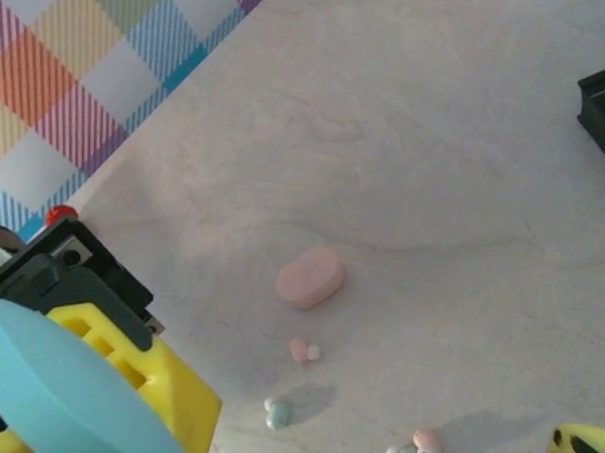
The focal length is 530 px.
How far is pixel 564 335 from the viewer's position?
1.199ft

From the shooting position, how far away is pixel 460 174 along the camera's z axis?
474mm

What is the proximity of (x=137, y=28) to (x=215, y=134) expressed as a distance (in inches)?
8.57

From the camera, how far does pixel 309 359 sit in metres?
0.431

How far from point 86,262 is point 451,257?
32.0 cm

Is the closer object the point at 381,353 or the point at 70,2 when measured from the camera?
the point at 381,353

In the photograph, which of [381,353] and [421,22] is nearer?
[381,353]

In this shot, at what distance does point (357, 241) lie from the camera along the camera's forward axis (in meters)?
0.478

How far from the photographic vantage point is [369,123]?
55.3 cm

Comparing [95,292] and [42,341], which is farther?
[95,292]

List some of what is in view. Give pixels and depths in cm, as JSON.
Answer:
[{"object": "pink case", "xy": [310, 278], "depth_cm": 44.7}, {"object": "pink bud", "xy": [424, 441], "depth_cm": 34.9}]

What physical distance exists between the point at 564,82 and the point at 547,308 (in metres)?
0.226

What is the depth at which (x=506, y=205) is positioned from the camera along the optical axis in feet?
1.442

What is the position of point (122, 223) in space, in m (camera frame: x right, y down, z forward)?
(-0.215, -0.004, 0.627)

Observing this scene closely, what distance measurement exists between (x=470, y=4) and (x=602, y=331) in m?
0.395

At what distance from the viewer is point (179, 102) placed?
719mm

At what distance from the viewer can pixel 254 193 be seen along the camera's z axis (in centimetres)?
56.6

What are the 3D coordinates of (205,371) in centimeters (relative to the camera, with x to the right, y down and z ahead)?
(-8.7, 13.1, 46.5)
